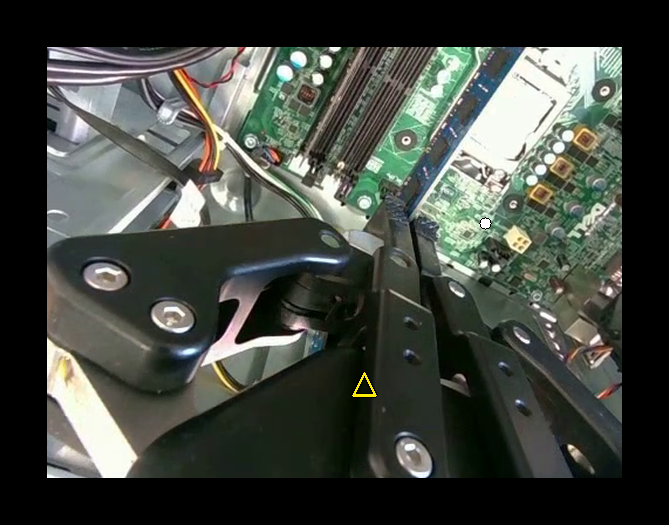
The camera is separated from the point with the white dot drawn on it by 0.276 metres.
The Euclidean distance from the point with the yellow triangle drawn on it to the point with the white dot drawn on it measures 0.222 metres.
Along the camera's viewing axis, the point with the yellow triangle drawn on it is 0.076 metres out.
